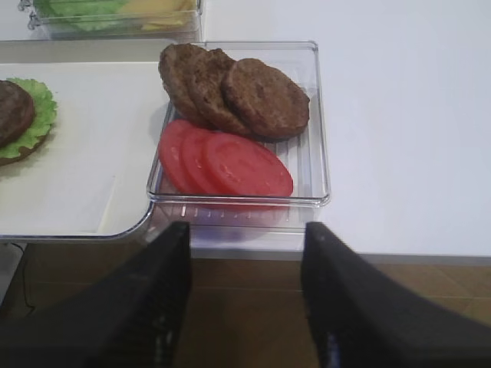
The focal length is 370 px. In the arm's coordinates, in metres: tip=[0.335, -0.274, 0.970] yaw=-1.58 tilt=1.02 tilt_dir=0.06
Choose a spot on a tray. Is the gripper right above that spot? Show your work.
Tray: pixel (77, 189)
Going straight down, the gripper lands at: (270, 366)
Offset right in the picture ≈ -0.164 m
Offset up in the picture ≈ 0.141 m
Picture right, in the arm's axes = (cos(yaw), sin(yaw)) = (cos(-1.58), sin(-1.58)) = (-0.009, -1.000)
Picture up, in the arm's axes = (-sin(yaw), cos(yaw)) = (1.000, -0.009)
Move = offset right * picture right + offset up * picture up = -0.164 * (-0.009, -1.000) + 0.141 * (1.000, -0.009) = (0.142, 0.163) m
New position = tip + move = (0.335, -0.274) + (0.142, 0.163) = (0.477, -0.111) m
Distance to move = sqrt(0.142^2 + 0.163^2) = 0.216 m
Lined up (within 0.02 m)? 0.216 >= 0.02, so no
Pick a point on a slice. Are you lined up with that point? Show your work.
Slice: pixel (246, 169)
Going straight down, the gripper lands at: (270, 366)
Offset right in the picture ≈ -0.012 m
Offset up in the picture ≈ 0.137 m
Picture right, in the arm's axes = (cos(yaw), sin(yaw)) = (cos(-1.58), sin(-1.58)) = (-0.009, -1.000)
Picture up, in the arm's axes = (-sin(yaw), cos(yaw)) = (1.000, -0.009)
Move = offset right * picture right + offset up * picture up = -0.012 * (-0.009, -1.000) + 0.137 * (1.000, -0.009) = (0.137, 0.011) m
New position = tip + move = (0.335, -0.274) + (0.137, 0.011) = (0.472, -0.263) m
Distance to move = sqrt(0.137^2 + 0.011^2) = 0.137 m
Lined up (within 0.02 m)? 0.137 >= 0.02, so no
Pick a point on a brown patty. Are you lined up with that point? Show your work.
Brown patty: pixel (266, 99)
Going straight down, the gripper lands at: (270, 366)
Offset right in the picture ≈ 0.006 m
Offset up in the picture ≈ 0.215 m
Picture right, in the arm's axes = (cos(yaw), sin(yaw)) = (cos(-1.58), sin(-1.58)) = (-0.009, -1.000)
Picture up, in the arm's axes = (-sin(yaw), cos(yaw)) = (1.000, -0.009)
Move = offset right * picture right + offset up * picture up = 0.006 * (-0.009, -1.000) + 0.215 * (1.000, -0.009) = (0.215, -0.008) m
New position = tip + move = (0.335, -0.274) + (0.215, -0.008) = (0.550, -0.282) m
Distance to move = sqrt(0.215^2 + (-0.008)^2) = 0.215 m
Lined up (within 0.02 m)? 0.215 >= 0.02, so no
